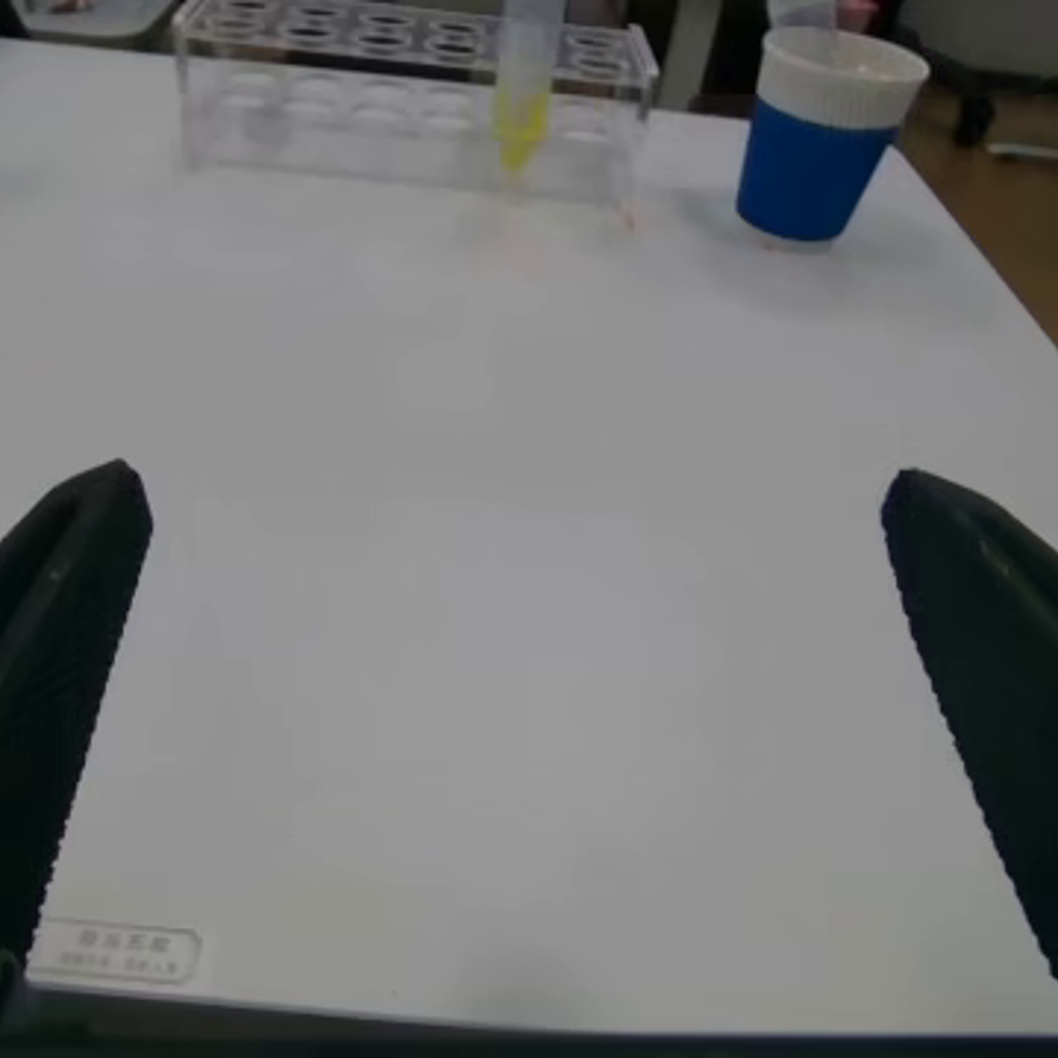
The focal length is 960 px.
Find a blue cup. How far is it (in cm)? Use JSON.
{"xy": [841, 77], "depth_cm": 43.2}
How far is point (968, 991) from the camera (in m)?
0.222
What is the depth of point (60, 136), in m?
0.521
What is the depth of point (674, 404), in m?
0.388
